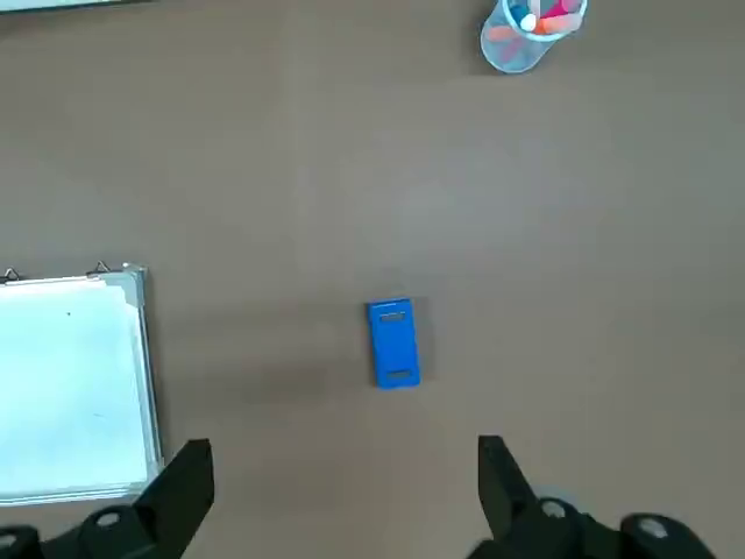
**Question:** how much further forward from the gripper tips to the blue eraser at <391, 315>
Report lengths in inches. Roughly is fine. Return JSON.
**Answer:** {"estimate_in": 15}

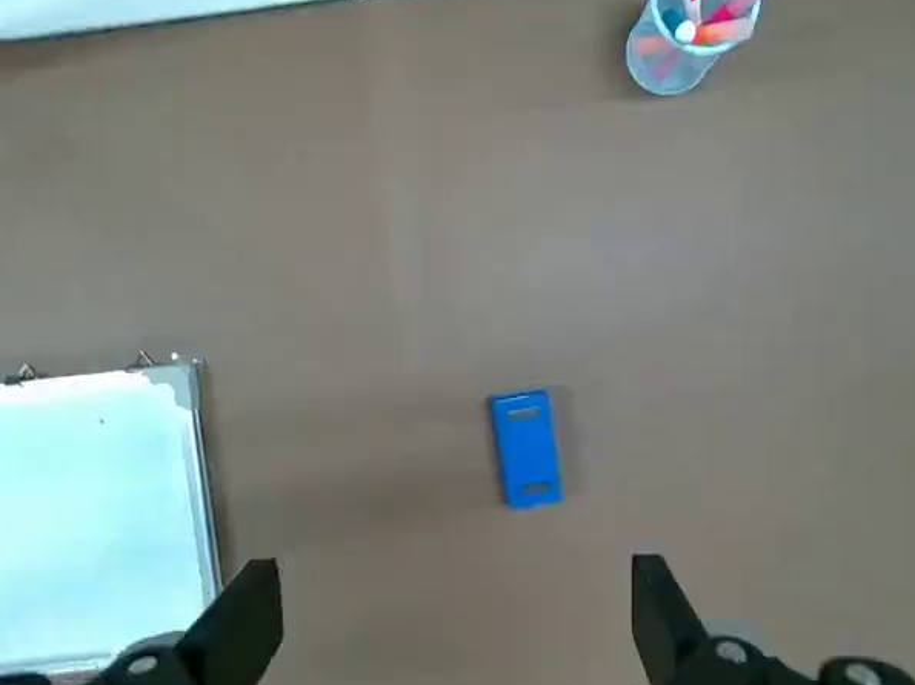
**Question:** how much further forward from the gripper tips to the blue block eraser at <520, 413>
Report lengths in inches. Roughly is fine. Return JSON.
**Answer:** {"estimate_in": 16}

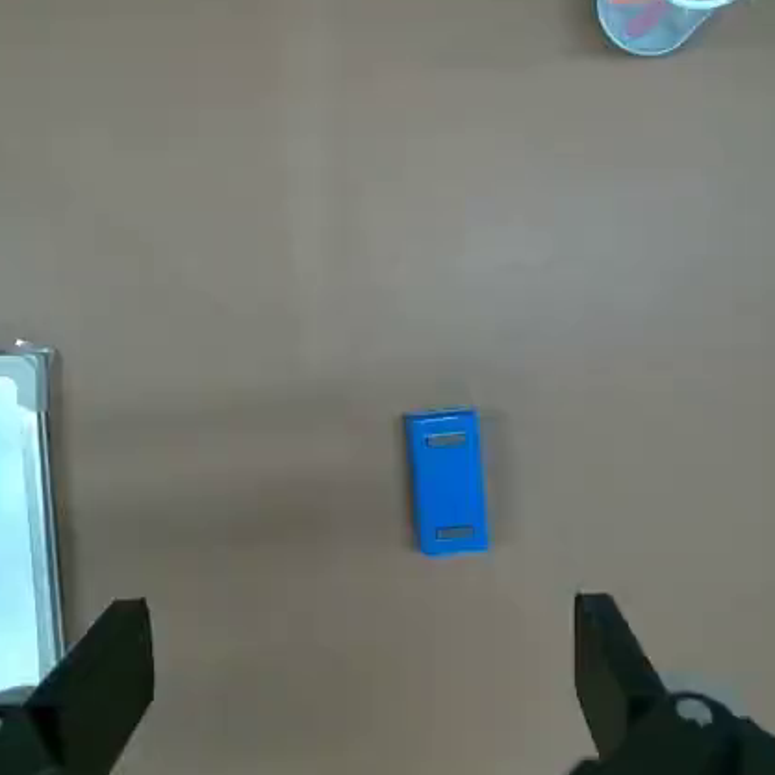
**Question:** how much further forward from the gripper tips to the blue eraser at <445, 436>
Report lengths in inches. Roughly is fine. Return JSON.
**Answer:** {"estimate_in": 15}

